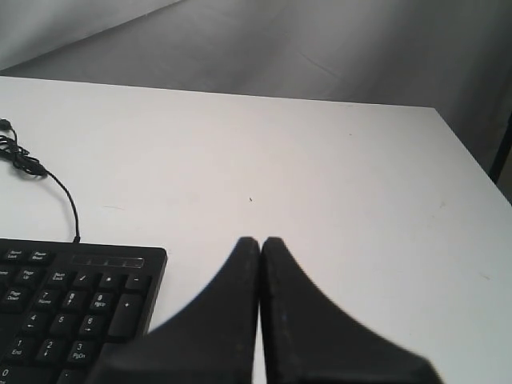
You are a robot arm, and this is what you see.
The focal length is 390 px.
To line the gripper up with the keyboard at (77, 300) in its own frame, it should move 0.128 m to the left and 0.110 m down.
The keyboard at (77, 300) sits 0.218 m from the gripper's fingertips.
